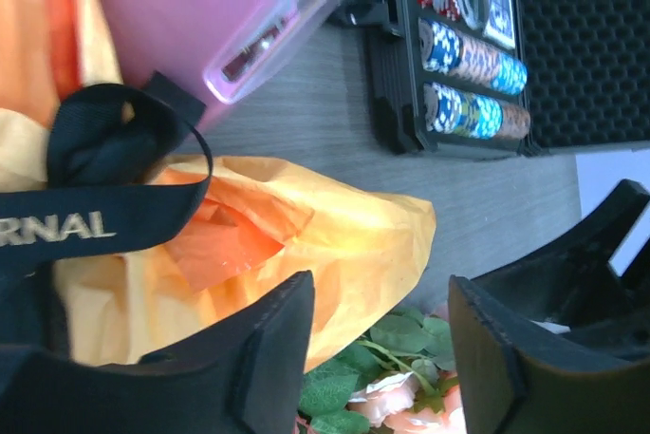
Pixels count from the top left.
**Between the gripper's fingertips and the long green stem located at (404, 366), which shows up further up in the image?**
In the image, the gripper's fingertips appear further up.

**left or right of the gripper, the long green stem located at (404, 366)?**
The lateral correction needed for the long green stem located at (404, 366) is to the right.

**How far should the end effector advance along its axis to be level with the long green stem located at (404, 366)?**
Along the tool axis, the long green stem located at (404, 366) sits beyond the tool tip by 3.3 cm.

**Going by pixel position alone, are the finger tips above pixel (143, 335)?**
Yes.

